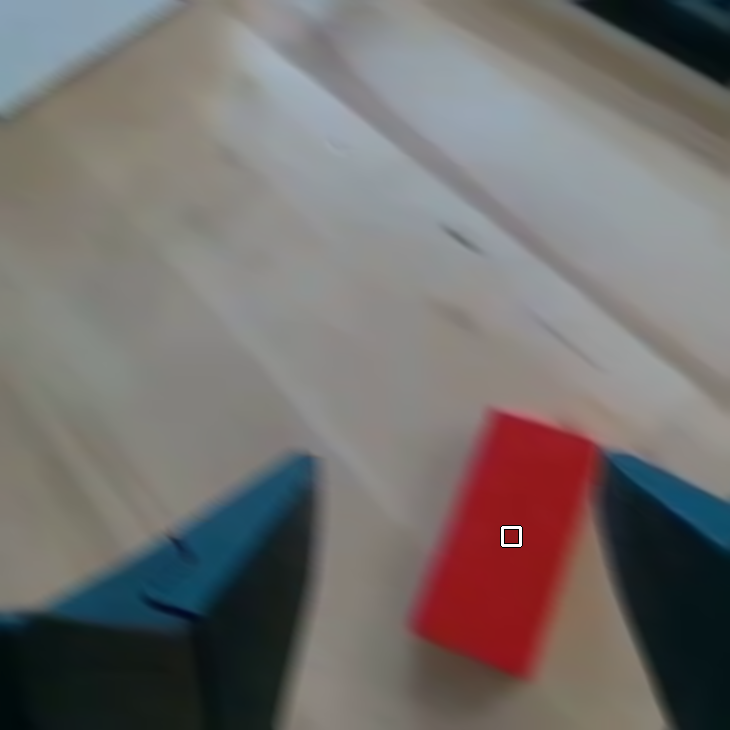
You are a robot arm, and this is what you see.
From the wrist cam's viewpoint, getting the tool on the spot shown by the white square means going down.
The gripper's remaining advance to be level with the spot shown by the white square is 44 mm.
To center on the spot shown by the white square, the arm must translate right.
